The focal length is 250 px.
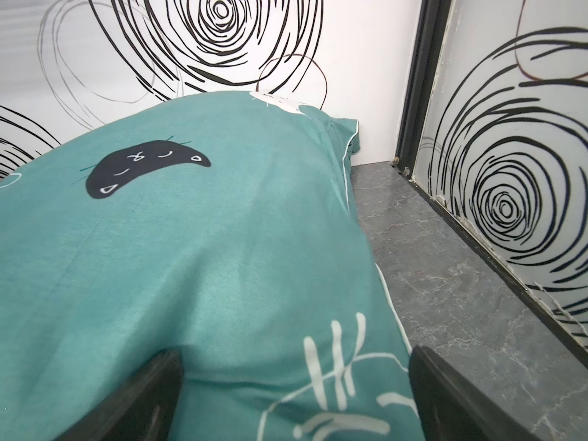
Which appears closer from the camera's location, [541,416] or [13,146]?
[541,416]

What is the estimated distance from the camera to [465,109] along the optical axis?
35.3 centimetres

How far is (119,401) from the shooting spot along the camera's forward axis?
6.8 cm

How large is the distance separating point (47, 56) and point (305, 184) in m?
0.478

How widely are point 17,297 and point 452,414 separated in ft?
0.521

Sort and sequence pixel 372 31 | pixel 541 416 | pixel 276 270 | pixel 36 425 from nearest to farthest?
pixel 36 425 → pixel 276 270 → pixel 541 416 → pixel 372 31

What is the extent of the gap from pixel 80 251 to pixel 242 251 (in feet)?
0.241

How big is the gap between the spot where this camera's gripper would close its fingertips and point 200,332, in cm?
4.0

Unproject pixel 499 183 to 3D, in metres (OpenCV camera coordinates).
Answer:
(0.263, -0.044, 0.316)

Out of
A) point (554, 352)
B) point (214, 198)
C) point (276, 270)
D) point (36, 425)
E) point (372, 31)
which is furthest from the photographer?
point (372, 31)

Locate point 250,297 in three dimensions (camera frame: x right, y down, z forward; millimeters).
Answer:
(-20, 32, 111)

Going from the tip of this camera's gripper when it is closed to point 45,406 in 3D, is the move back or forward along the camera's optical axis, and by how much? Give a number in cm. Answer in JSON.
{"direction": "back", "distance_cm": 2.2}

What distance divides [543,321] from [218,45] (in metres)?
0.514

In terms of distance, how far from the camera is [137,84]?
408 mm

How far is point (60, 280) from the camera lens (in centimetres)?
10.3

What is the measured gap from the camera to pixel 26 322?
9.0 centimetres

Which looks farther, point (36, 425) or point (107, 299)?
point (107, 299)

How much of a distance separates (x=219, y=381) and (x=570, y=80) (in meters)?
0.362

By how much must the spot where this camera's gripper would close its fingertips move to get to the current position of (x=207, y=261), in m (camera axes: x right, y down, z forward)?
(-0.041, -0.033, 0.019)

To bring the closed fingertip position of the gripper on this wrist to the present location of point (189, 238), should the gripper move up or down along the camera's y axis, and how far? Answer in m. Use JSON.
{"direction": "up", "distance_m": 0.042}

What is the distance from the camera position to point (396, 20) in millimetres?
394

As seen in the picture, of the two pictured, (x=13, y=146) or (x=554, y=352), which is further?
(x=13, y=146)

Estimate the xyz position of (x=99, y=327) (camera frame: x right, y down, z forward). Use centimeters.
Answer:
(-7.0, 3.6, 8.8)

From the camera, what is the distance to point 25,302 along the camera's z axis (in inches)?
3.76

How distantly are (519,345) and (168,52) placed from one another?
0.550 meters

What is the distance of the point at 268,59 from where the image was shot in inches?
16.12

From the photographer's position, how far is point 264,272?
0.121m
